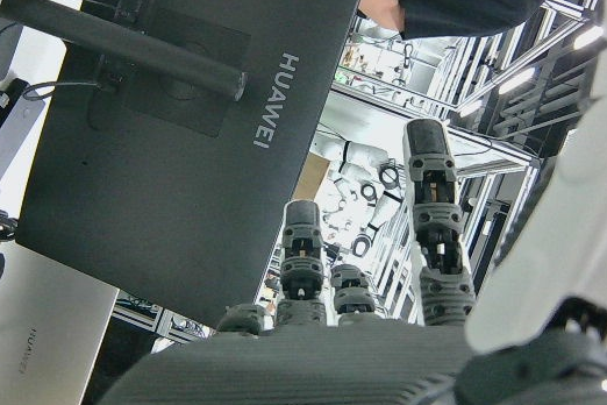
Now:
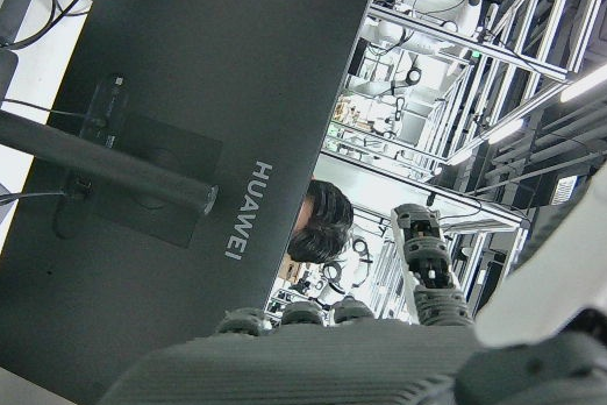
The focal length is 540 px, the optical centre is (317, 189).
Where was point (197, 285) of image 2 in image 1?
[226, 173]
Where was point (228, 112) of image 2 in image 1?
[255, 5]
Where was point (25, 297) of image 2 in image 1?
[61, 187]
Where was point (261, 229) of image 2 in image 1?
[288, 118]
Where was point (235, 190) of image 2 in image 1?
[263, 81]
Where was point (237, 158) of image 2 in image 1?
[264, 51]
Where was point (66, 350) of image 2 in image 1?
[102, 236]
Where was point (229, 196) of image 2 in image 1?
[257, 87]
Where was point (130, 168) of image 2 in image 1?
[164, 52]
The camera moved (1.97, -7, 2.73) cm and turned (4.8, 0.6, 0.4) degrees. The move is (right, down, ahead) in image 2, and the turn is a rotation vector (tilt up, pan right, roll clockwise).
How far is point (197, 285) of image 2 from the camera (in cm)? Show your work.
Match in image 1: (226, 173)
Lens distortion: small
Corrected for the turn = (226, 173) rotated by (-4.8, -0.6, -0.4) degrees = (220, 219)
Disparity in y = 219 − 285 = -66 px
Pixels from centre = 219 − 189 = 30 px
Depth = (focal length × move down − pixels from centre × move ahead) / disparity = (540 × (-7) − 30 × 2.73) / (-66) = (-3780 − 81.9) / (-66) = -3861.9 / (-66) = 58.5 cm
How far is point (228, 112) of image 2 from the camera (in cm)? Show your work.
Match in image 1: (255, 5)
Lens distortion: small
Corrected for the turn = (255, 5) rotated by (-4.8, -0.6, -0.4) degrees = (250, 54)
Disparity in y = 54 − 112 = -58 px
Pixels from centre = 54 − 189 = -135 px
Depth = (focal length × move down − pixels from centre × move ahead) / disparity = (540 × (-7) − (-135) × 2.73) / (-58) = (-3780 − (-368.55)) / (-58) = -3411.45 / (-58) = 58.8 cm
